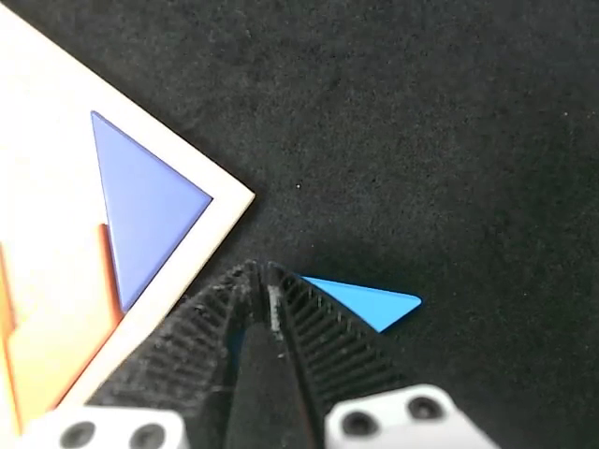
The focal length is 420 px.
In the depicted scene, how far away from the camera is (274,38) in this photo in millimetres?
150

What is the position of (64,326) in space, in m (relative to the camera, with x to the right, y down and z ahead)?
(-0.078, 0.037, 0.145)

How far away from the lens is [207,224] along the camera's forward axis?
5.81 inches

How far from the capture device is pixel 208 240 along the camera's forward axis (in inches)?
5.81

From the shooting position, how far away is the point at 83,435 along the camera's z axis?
0.073 m

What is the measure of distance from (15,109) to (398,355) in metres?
0.145

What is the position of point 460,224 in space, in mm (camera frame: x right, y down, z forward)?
(61, 2, 157)

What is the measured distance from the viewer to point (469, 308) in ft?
0.518

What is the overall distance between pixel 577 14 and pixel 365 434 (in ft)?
0.550

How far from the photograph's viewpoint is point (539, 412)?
0.161m

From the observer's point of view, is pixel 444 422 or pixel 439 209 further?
pixel 439 209

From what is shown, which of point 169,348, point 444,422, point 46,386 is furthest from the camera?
point 46,386

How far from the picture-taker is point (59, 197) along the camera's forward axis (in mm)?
146

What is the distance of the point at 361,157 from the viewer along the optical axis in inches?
6.05

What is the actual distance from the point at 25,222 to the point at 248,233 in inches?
2.97

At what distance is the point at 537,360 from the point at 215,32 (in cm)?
16.8

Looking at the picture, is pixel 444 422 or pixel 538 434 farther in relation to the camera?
pixel 538 434

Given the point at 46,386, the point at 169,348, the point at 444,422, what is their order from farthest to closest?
1. the point at 46,386
2. the point at 169,348
3. the point at 444,422

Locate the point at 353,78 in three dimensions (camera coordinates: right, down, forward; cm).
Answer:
(2.1, -5.0, 15.2)

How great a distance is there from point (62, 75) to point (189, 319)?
0.099m

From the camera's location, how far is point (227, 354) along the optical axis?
9.5 centimetres

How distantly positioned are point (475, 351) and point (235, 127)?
0.120 meters

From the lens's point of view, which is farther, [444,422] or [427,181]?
[427,181]
